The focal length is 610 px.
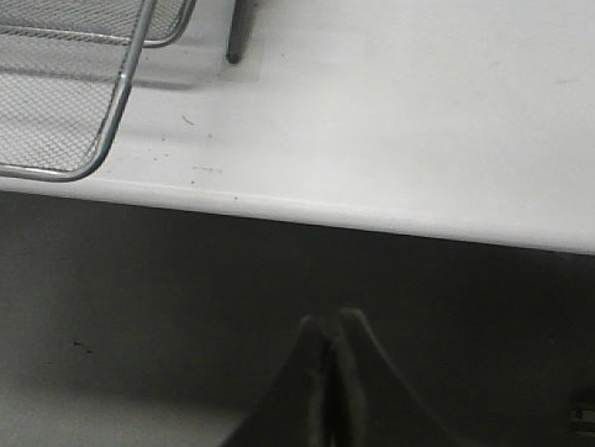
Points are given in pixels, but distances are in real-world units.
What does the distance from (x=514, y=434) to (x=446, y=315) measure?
0.694 feet

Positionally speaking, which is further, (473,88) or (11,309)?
(11,309)

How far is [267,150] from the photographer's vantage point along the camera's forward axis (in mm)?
422

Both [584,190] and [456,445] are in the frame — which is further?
[584,190]

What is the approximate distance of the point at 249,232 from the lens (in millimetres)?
1038

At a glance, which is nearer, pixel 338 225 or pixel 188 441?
pixel 338 225

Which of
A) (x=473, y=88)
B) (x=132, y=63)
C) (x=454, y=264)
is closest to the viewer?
(x=132, y=63)

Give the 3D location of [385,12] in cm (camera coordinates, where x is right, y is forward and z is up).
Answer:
(6.9, 46.7, 16.4)

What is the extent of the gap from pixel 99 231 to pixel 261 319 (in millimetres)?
355

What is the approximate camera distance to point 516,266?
100.7cm

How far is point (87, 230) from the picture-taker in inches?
46.86

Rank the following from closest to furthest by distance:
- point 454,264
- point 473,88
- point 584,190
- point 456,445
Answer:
point 456,445 < point 584,190 < point 473,88 < point 454,264

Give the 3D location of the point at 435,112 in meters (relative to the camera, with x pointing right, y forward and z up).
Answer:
(0.098, 0.428, 0.079)

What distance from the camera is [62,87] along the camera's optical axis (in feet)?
1.483

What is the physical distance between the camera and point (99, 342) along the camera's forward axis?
1.137 meters

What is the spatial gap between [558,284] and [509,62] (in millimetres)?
708

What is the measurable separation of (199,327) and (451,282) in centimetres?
46.2

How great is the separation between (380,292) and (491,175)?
0.703 meters

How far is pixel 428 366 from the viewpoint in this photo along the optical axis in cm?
103.2

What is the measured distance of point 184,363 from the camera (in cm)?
110.9

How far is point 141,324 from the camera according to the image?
1.141 metres

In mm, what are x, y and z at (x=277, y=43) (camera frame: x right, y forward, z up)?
(-16, 459, 137)

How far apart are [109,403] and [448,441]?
3.664ft
